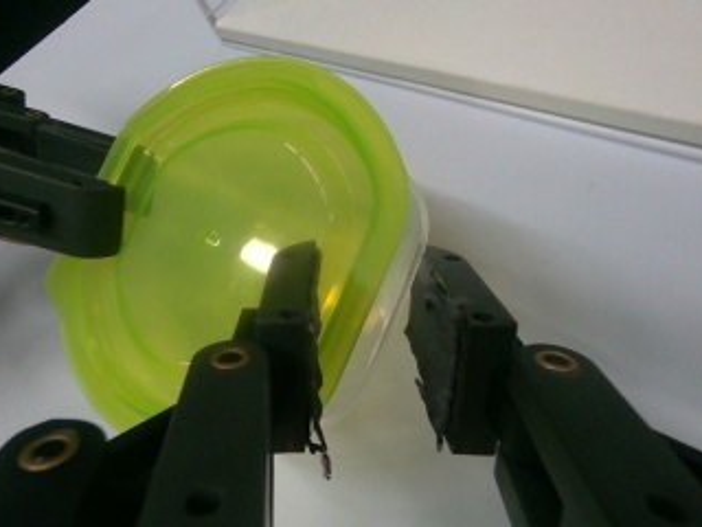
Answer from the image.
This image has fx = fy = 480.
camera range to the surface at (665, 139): 6.8 in
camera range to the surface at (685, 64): 6.8 in
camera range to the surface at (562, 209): 6.8 in
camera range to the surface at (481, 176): 7.5 in
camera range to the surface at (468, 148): 7.9 in
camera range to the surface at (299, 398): 2.9 in
